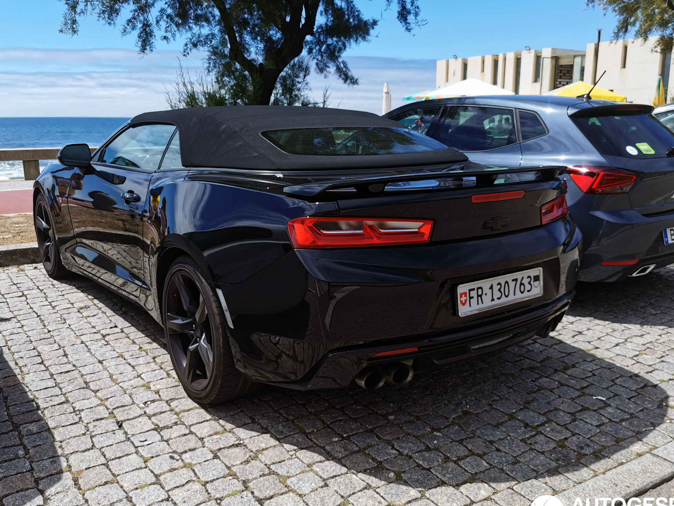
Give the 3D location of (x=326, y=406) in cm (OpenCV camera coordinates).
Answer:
(-6, 81, 338)

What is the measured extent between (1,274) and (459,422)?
491 cm

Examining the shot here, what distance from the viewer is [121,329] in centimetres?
455

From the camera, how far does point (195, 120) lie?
3860 millimetres

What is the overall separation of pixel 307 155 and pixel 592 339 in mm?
2416

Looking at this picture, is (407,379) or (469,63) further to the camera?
(469,63)

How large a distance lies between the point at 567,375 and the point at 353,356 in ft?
5.71

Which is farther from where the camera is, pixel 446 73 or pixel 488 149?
pixel 446 73

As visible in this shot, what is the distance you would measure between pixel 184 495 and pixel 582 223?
339cm

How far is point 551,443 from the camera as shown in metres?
2.99

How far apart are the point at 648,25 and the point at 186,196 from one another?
3025 centimetres

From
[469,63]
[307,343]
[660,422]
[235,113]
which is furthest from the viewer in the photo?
[469,63]

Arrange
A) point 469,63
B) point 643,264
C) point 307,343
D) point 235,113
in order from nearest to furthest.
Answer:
point 307,343 < point 235,113 < point 643,264 < point 469,63

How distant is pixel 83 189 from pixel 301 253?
109 inches

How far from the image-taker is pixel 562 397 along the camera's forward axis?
3479 mm

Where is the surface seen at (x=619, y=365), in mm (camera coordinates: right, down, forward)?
(1719, 685, 3901)

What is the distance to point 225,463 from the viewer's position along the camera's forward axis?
2.83m

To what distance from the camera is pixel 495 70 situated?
72.5m

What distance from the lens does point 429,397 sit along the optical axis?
11.4 feet

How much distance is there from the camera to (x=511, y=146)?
526 centimetres

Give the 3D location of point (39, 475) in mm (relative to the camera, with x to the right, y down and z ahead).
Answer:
(-1273, 952, 2726)

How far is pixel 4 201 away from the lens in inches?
473

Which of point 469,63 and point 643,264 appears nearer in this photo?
point 643,264
